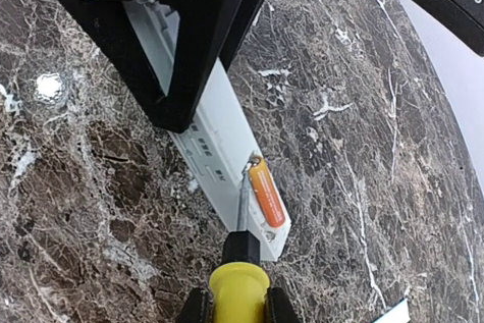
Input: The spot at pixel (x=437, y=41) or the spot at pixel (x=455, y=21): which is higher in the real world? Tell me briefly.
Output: It's the spot at pixel (x=455, y=21).
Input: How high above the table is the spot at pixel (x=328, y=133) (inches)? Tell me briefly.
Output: Its height is 0.0 inches.
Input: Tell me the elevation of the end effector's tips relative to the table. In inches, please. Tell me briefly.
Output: The tips are 5.7 inches up.
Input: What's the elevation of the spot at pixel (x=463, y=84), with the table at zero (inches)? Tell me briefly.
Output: It's 1.2 inches up.
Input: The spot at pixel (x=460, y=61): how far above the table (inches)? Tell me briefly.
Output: It's 1.8 inches up.
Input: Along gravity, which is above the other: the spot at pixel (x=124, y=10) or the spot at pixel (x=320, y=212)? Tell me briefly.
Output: The spot at pixel (x=124, y=10) is higher.
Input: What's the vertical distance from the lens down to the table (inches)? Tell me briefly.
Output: The camera is at 9.3 inches.
